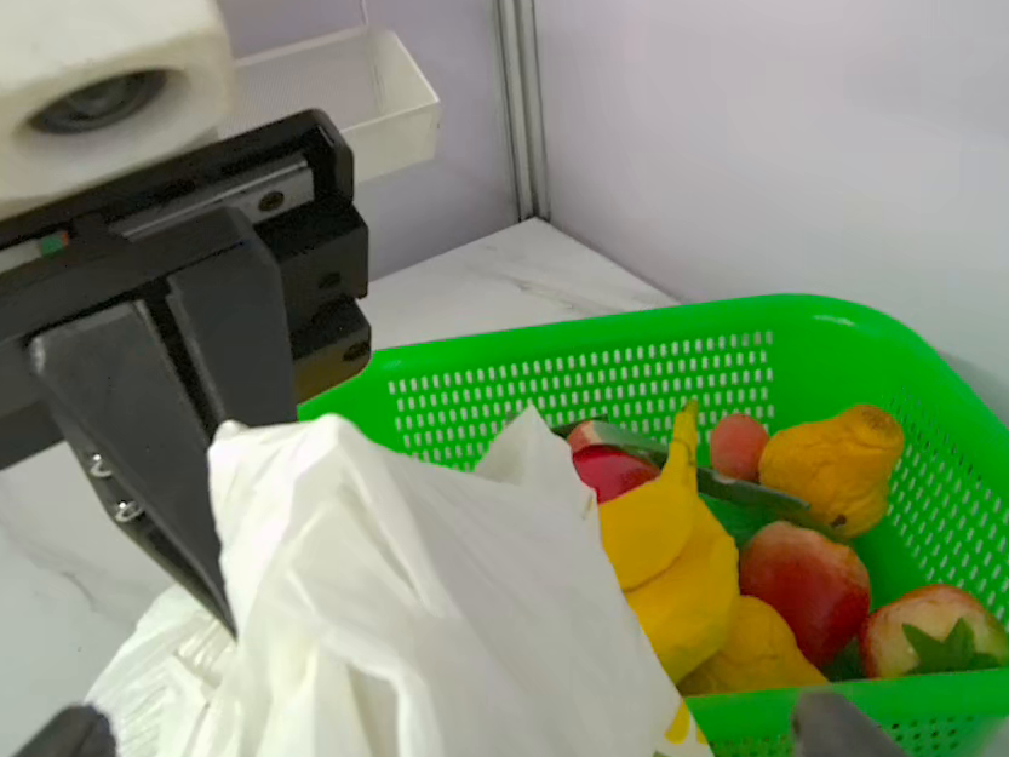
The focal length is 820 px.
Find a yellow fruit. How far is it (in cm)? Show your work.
Location: (831, 462)
Endpoints: (809, 505), (874, 407)
Apparent size = sqrt((874 - 809)**2 + (505 - 407)**2) = 118 px
Physical size ~ 6.0 cm
Distance from the camera = focal length * physical size / apparent size = 820 * 6.0 / 118 = 41.7 cm
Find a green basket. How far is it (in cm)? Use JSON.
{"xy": [984, 527], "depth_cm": 38.0}
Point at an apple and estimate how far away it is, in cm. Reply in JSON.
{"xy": [798, 573], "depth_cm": 39.4}
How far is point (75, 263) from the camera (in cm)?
15.1
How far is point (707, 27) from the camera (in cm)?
61.8
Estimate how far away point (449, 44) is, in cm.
82.4
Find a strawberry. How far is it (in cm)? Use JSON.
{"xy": [935, 628], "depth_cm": 34.5}
